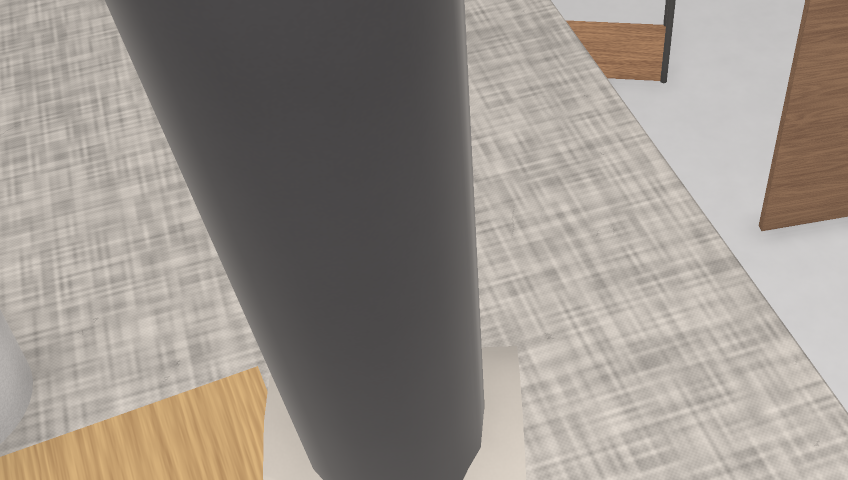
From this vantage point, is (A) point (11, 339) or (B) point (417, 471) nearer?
(B) point (417, 471)

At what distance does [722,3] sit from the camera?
91.80 inches

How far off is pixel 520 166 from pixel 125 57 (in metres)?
0.286

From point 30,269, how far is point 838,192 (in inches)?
59.57

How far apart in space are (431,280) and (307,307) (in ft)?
0.076

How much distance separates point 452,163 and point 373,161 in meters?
0.023

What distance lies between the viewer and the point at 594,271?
1.895 ft

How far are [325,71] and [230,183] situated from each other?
33mm

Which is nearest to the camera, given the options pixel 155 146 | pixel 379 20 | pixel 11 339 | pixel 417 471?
pixel 379 20

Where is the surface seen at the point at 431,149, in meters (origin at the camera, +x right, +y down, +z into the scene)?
(0.001, -0.014, 0.173)

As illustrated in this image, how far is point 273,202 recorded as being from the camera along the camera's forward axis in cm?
16.9

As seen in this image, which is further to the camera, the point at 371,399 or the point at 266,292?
the point at 371,399

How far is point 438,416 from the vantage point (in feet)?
0.837

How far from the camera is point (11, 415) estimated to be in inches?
20.75

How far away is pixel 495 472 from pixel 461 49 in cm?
16.1

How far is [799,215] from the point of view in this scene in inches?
72.69

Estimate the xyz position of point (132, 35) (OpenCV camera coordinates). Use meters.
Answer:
(-0.039, -0.027, 0.149)

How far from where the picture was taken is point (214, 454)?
51.3cm

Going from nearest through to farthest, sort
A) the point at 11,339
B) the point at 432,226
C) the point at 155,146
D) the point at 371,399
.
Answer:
1. the point at 432,226
2. the point at 371,399
3. the point at 11,339
4. the point at 155,146

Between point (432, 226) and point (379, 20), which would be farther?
point (432, 226)

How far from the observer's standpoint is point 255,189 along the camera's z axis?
167mm

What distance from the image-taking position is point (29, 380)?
1.790 feet

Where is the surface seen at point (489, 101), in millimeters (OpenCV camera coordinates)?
(40, -85, 682)
